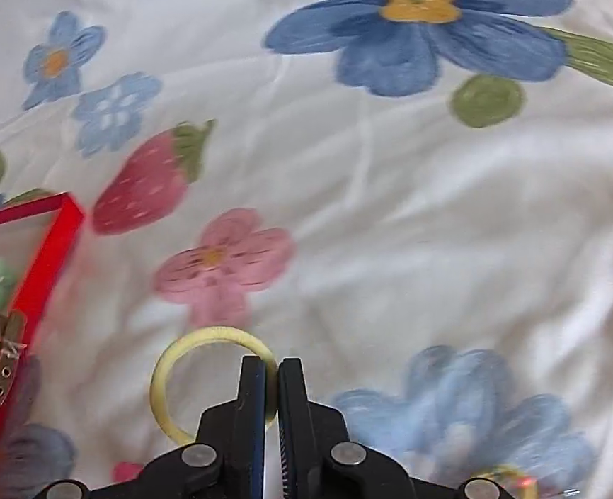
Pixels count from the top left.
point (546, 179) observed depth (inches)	8.1
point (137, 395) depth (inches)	7.9
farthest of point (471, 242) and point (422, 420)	point (471, 242)
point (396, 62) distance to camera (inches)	12.2
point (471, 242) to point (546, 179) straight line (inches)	2.4
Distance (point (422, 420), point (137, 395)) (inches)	5.5
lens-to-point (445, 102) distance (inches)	10.4
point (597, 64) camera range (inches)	9.8
